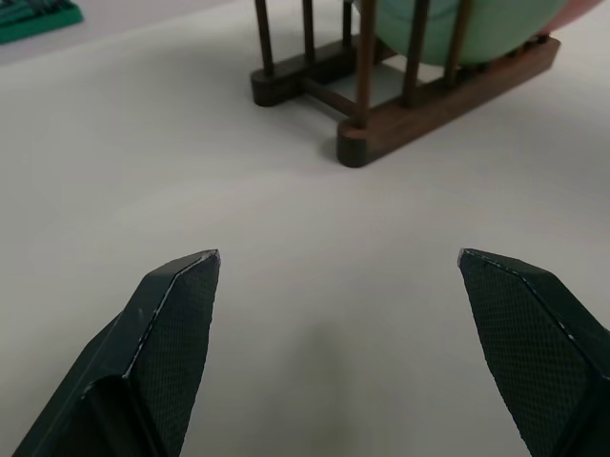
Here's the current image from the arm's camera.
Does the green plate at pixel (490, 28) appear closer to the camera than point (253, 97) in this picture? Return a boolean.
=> True
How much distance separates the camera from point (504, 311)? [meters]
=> 0.081 m
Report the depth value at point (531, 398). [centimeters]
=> 7.1 cm
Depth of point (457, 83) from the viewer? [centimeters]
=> 24.1 cm
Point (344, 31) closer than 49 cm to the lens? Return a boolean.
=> True
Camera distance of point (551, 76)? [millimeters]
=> 278 mm
